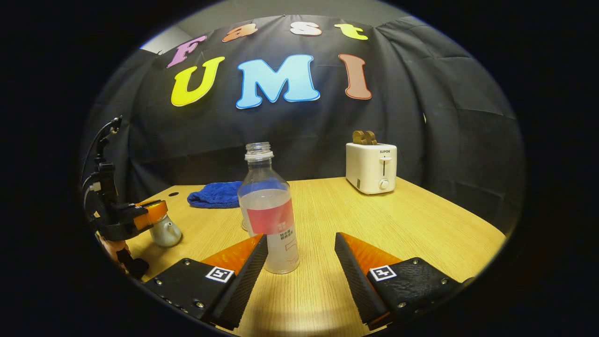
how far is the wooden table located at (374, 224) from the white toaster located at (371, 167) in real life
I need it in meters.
It's about 0.162 meters.
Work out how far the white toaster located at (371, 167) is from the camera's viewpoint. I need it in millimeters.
The camera is 331 millimeters from the white toaster located at (371, 167).
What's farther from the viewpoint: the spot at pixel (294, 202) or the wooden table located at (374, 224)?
The spot at pixel (294, 202) sits farther back.
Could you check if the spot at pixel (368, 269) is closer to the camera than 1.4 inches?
no
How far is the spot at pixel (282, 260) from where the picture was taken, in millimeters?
The spot at pixel (282, 260) sits about 133 millimeters away.
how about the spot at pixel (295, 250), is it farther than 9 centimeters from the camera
yes
